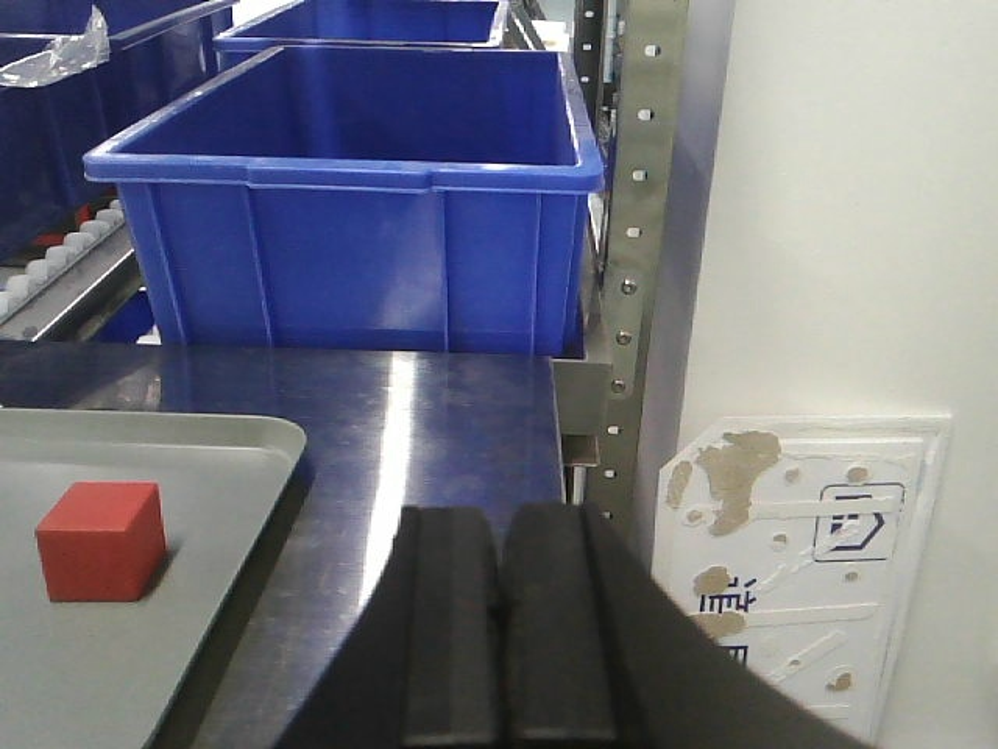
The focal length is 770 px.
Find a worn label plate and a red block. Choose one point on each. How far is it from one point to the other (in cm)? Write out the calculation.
Worn label plate: at (796, 546), depth ≈ 83.9 cm
Red block: at (103, 540), depth ≈ 29.4 cm
Offset across the image ≈ 48.9 cm
Depth offset = 83.9 - 29.4 = 54.5 cm
Total distance = sqrt(offset across the image^2 + depth offset^2) = sqrt(48.9^2 + 54.5^2) = 73.2 cm
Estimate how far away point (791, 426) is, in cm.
79.5
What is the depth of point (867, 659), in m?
0.901
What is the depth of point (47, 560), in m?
0.297
